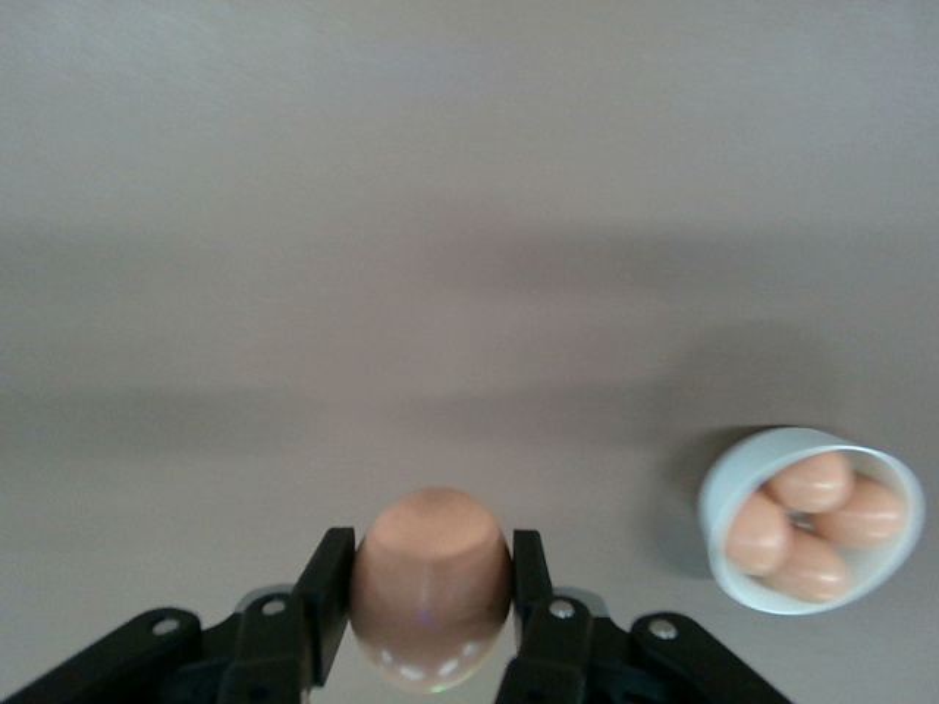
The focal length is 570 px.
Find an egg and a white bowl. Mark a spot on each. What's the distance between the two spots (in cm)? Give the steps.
Egg: at (757, 543), depth ≈ 31.5 cm
White bowl: at (768, 451), depth ≈ 32.1 cm
Offset across the image ≈ 5.1 cm
Depth offset = 32.1 − 31.5 = 0.6 cm
Distance = √(offset across the image² + depth offset²) = √(5.1² + 0.6²) = 5.1 cm
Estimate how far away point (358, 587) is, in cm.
14.1
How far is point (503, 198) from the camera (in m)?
0.290
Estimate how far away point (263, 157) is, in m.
0.277
